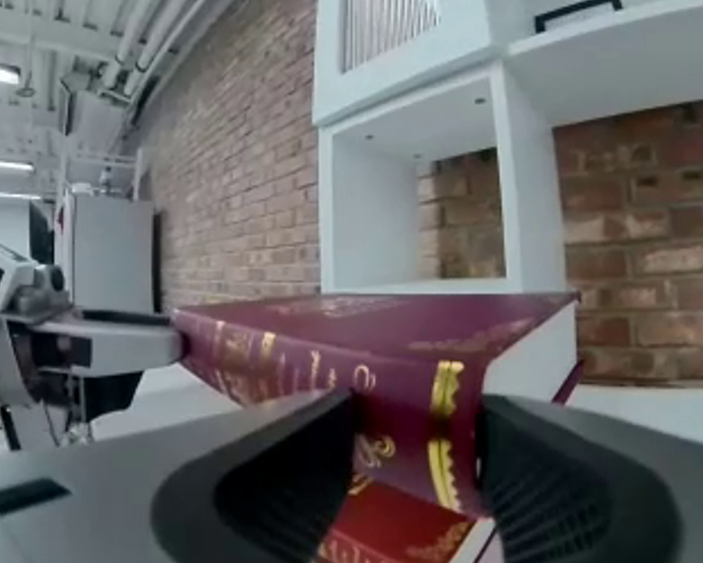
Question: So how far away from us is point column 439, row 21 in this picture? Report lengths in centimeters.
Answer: 31.4 centimeters.

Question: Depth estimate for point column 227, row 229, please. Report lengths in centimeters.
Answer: 143.6 centimeters.

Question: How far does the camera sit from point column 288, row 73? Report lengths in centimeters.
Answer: 109.5 centimeters.

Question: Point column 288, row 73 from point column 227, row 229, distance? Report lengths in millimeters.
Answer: 675 millimeters.

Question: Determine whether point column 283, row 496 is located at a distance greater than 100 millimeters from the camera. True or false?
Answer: False.

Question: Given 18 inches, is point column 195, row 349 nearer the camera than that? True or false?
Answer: True.

